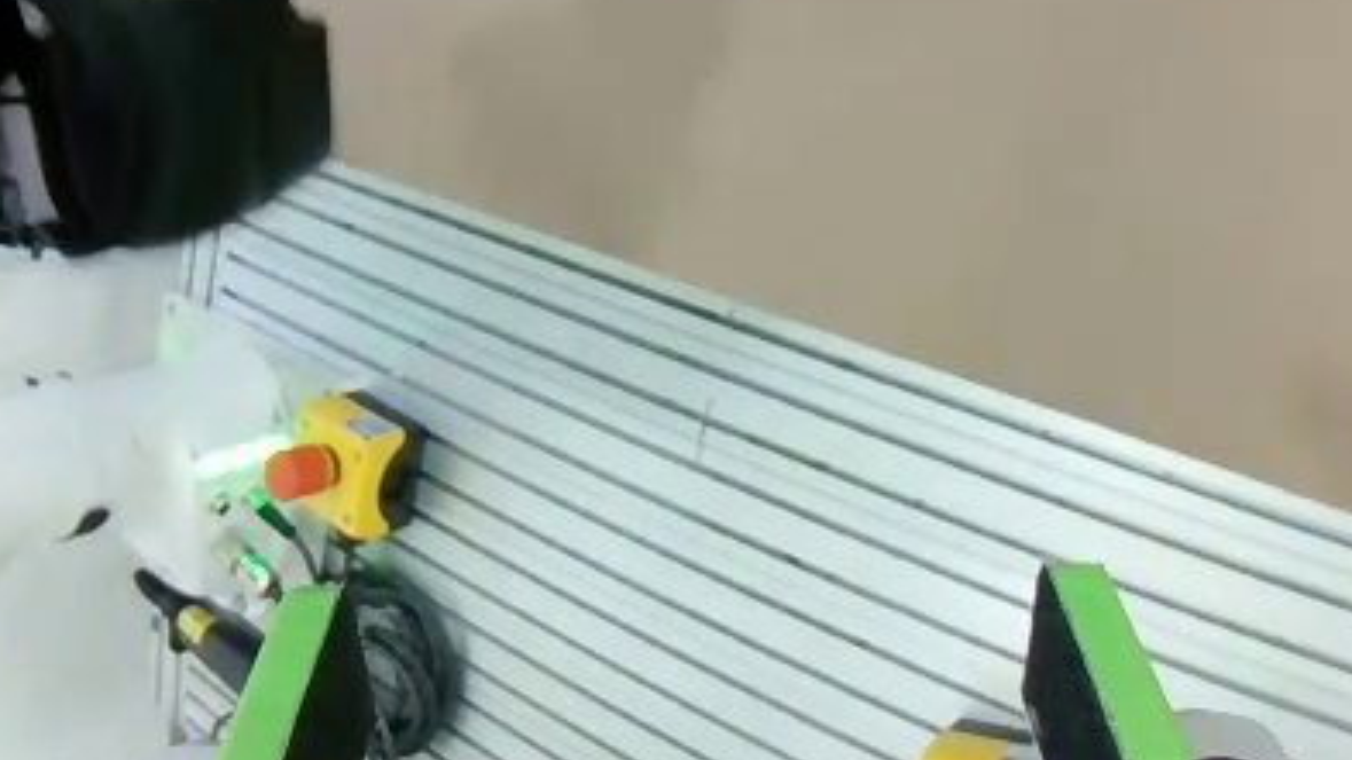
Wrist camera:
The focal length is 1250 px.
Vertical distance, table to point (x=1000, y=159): 0.000 metres
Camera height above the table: 0.471 metres
